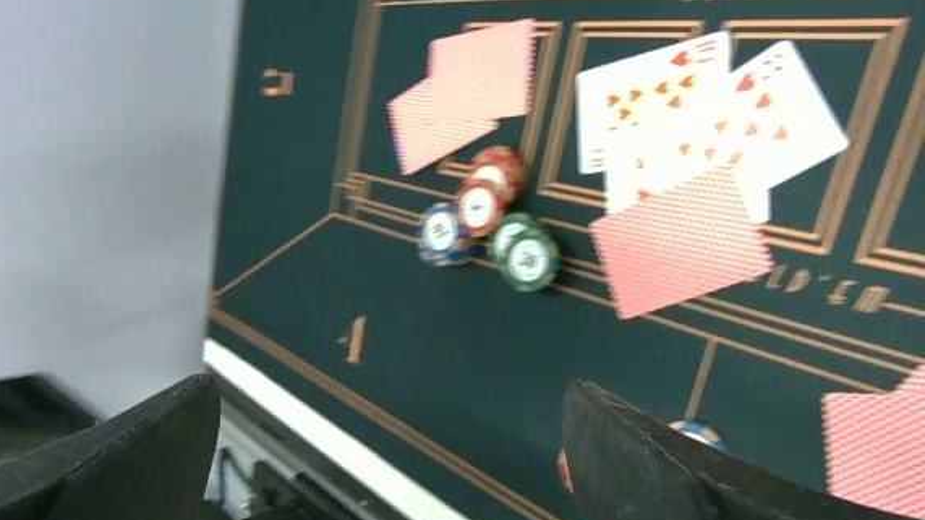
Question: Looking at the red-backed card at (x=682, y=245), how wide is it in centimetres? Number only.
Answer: 8.3

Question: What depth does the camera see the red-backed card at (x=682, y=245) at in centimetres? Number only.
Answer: 35.4

